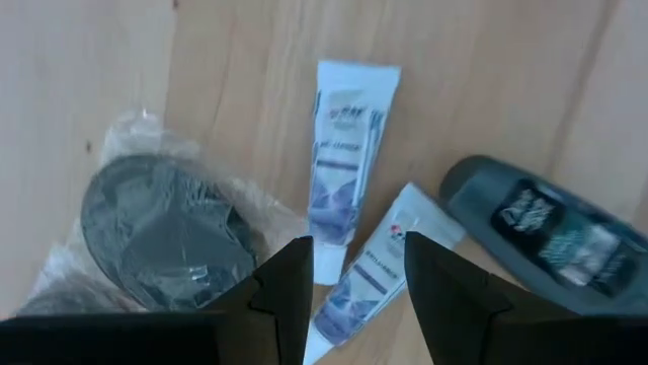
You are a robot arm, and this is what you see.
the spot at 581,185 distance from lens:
0.154 m
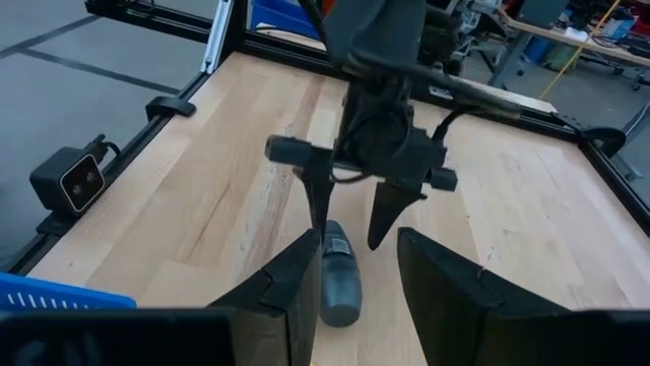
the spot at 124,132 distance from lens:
1.622 m
